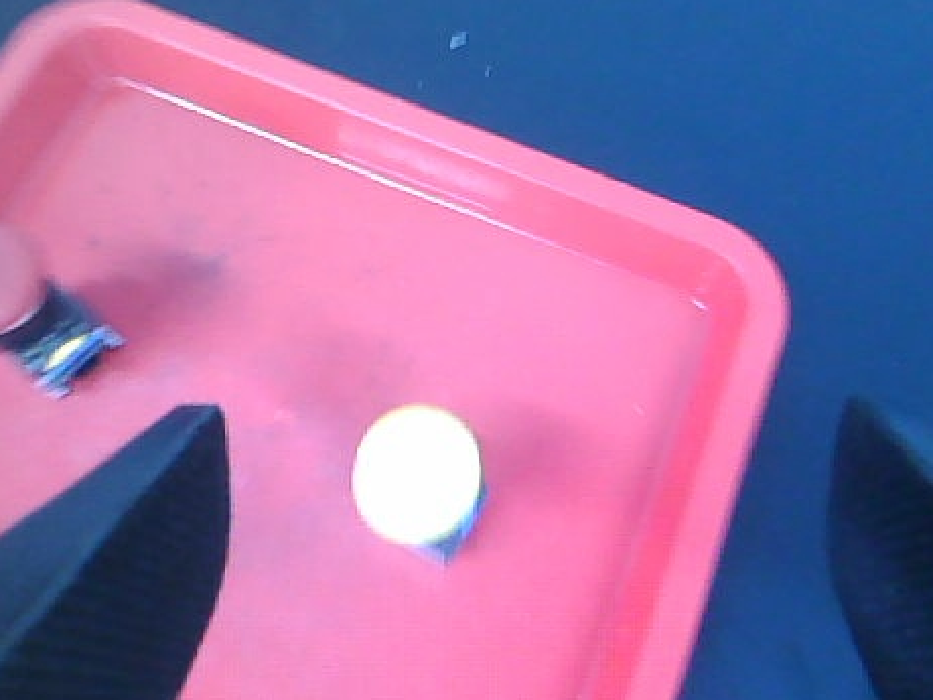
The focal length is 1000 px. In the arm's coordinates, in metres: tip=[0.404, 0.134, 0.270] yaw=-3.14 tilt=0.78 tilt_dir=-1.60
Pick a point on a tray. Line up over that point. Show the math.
Tray: at (315, 254)
Where the gripper would land: (488, 598)
Error right in the image ≈ -0.077 m
Error up in the image ≈ 0.135 m
Image right, in the arm's axes = (cos(yaw), sin(yaw)) = (cos(-3.14), sin(-3.14)) = (-1.000, -0.002)
Image up, in the arm's axes = (-sin(yaw), cos(yaw)) = (0.002, -1.000)
Move = error right * image right + error up * image up = -0.077 * (-1.000, -0.002) + 0.135 * (0.002, -1.000) = (0.077, -0.135) m
Target = tip + move = (0.404, 0.134) + (0.077, -0.135) = (0.481, -0.001) m
Length of the move = sqrt(0.077^2 + (-0.135)^2) = 0.155 m
Already lined up (within 0.02 m)? 0.155 >= 0.02, so no
